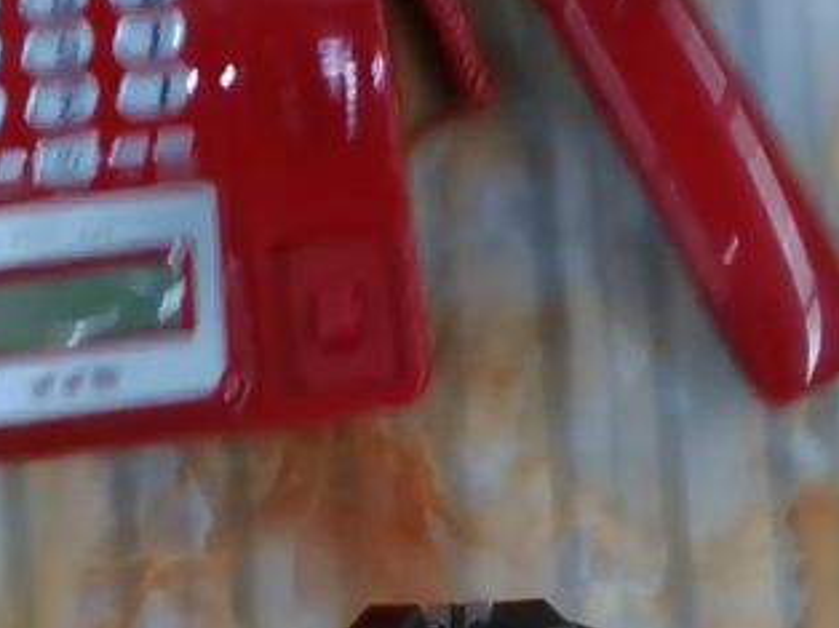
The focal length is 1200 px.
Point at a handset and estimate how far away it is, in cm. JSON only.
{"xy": [690, 126], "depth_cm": 40.5}
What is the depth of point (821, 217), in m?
0.441
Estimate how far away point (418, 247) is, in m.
0.404
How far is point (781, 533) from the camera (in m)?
0.439
